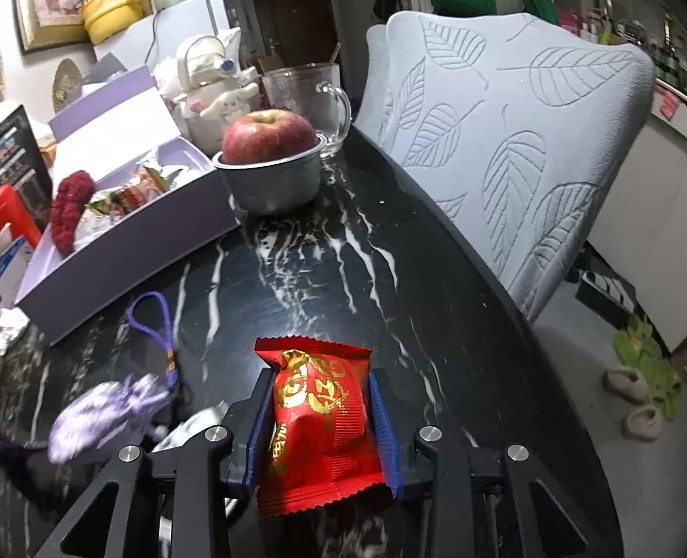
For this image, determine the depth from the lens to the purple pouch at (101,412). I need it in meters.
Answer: 0.098 meters or so.
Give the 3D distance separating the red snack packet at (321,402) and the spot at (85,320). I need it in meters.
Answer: They're about 0.242 meters apart.
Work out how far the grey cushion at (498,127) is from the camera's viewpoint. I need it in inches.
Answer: 11.1 inches or so.
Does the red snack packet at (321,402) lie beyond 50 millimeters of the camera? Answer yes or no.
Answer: yes
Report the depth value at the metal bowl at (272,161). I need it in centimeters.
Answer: About 20.3 centimeters.
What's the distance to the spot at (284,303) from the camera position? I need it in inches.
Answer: Maybe 7.1 inches.
